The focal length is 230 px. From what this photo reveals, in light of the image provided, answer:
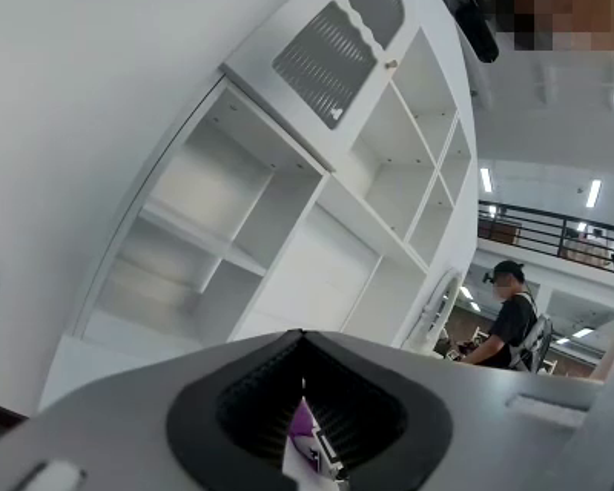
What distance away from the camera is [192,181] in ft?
1.698

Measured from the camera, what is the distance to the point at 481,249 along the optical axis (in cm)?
350.7

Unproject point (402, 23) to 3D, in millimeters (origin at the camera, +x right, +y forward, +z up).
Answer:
(273, 444, 610)

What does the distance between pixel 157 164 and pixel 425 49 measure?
2.895ft

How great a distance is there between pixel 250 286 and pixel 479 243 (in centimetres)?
439.6

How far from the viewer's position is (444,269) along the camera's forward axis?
169.2 cm

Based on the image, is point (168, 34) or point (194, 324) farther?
point (194, 324)

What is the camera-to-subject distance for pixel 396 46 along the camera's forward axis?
45.2cm

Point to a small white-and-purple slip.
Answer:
(310, 447)

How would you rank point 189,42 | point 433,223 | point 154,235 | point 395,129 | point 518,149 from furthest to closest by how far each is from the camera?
1. point 518,149
2. point 433,223
3. point 395,129
4. point 154,235
5. point 189,42

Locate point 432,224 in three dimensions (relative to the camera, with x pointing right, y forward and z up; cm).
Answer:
(55.6, 95.0, 8.3)

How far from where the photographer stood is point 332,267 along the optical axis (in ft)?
3.006

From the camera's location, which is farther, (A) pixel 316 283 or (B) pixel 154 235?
(A) pixel 316 283

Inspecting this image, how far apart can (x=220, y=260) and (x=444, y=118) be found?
978 mm

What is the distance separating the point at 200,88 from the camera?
0.283 metres

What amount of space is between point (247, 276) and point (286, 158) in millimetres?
270

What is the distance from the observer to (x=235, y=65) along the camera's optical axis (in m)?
0.282

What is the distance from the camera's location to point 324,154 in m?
0.426
